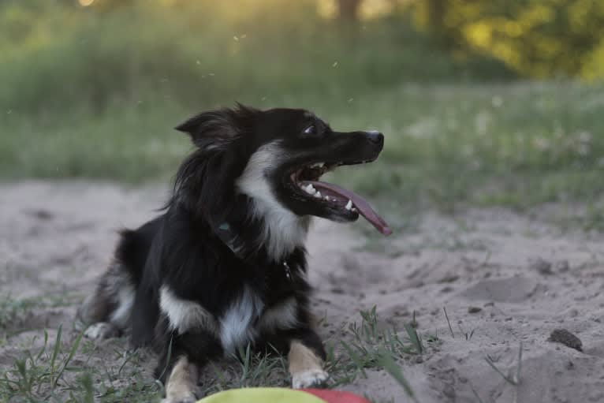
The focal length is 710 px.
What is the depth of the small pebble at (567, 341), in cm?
297.5
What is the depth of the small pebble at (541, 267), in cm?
448.4
